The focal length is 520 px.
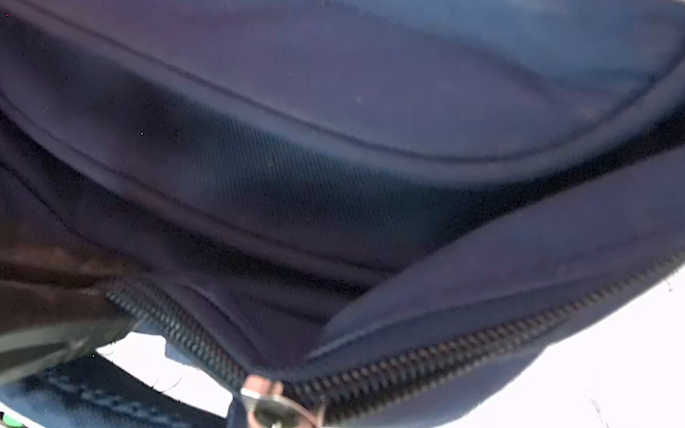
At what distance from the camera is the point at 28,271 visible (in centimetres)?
9.8

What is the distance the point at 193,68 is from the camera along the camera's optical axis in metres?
0.102

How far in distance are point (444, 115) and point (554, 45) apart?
0.068ft

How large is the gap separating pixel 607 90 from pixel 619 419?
0.180 metres

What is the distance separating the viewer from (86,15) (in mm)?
107

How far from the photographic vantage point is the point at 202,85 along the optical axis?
0.335 feet

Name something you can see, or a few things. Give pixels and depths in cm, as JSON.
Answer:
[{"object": "bag", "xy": [349, 33], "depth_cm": 9.9}]

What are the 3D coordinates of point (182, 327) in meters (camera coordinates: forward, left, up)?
(0.095, 0.030, -0.019)

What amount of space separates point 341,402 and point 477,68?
5.9 cm

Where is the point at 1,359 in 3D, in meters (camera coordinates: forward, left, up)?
(0.098, 0.068, -0.027)

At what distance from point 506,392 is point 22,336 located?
0.195m

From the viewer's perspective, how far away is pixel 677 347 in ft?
0.730

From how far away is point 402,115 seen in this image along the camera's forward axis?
9.5cm

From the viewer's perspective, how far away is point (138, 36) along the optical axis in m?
0.105

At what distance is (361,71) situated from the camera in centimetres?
9.7
